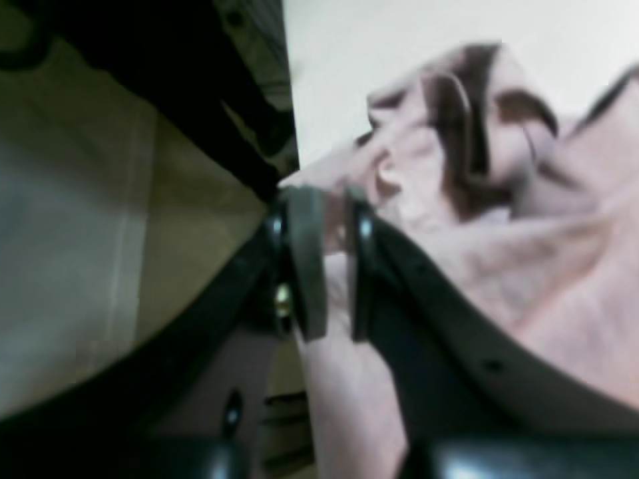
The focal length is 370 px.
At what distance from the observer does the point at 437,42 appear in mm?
244

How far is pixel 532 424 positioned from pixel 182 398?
0.149 ft

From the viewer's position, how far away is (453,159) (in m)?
0.191

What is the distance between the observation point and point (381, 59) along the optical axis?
262 mm

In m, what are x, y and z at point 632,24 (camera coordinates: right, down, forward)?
(0.170, -0.117, 0.189)

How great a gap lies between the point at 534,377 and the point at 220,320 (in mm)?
52

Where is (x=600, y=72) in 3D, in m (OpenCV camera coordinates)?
(0.151, -0.090, 0.190)

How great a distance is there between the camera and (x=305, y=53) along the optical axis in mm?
303

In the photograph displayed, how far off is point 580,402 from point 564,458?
0.016m

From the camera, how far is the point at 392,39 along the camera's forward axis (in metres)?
0.263

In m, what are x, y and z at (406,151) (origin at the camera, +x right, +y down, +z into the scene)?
(0.046, -0.046, 0.190)

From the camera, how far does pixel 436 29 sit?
0.248 m

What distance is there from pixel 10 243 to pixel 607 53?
131.2cm

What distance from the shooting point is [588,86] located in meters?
0.190

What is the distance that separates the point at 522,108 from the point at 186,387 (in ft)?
0.578

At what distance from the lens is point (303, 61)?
301 millimetres

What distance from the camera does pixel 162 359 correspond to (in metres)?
0.058

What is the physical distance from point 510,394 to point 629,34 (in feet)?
0.784
